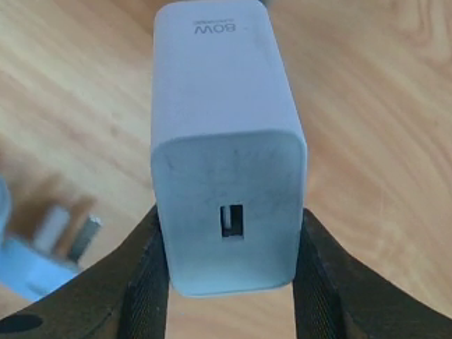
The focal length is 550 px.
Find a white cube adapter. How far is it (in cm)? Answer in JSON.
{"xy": [226, 131], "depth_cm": 10.7}
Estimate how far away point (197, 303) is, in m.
0.268
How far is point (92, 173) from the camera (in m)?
0.217
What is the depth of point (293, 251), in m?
0.121
